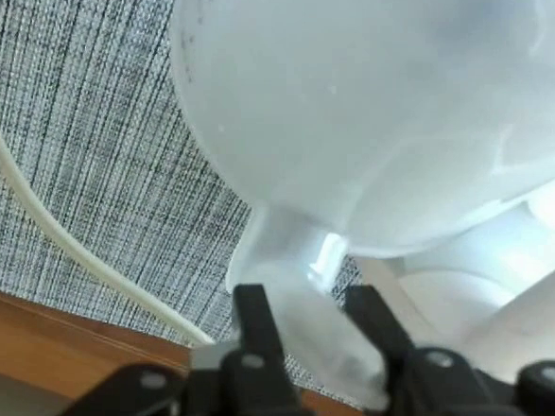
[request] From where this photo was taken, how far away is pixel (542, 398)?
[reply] 12.2 centimeters
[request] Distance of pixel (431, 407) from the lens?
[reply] 11.2 centimeters
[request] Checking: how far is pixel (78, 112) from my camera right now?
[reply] 34.3 centimeters
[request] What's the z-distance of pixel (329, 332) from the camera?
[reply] 15.5 centimeters
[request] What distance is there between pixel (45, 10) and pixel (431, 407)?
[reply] 26.4 centimeters
